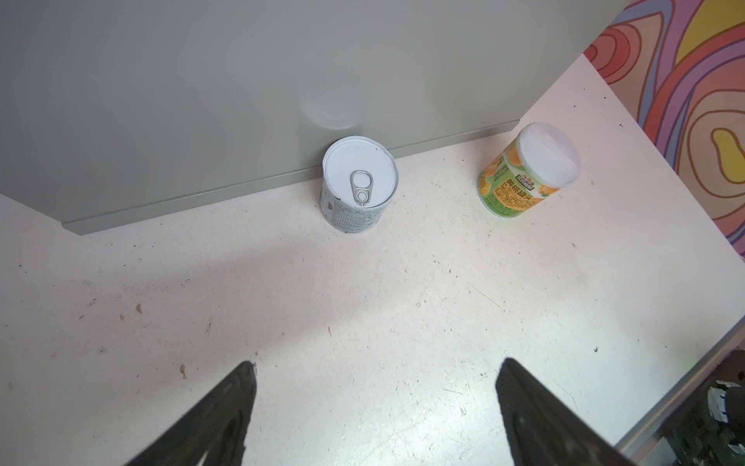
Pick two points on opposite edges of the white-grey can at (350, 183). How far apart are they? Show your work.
True size ≈ 7.0 cm
Edges: (323, 182), (396, 187)
Size in pixels = √((396 - 323)² + (187 - 182)²) = 73 px
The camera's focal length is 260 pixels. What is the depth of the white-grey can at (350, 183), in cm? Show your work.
Depth = focal length × true size / size in pixels = 260 × 7.0 / 73 = 24.9 cm
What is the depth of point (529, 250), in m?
0.339
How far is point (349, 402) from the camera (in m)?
0.236
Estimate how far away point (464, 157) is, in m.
0.368
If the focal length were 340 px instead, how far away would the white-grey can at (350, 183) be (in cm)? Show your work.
Depth = focal length × true size / size in pixels = 340 × 7.0 / 73 = 32.6 cm
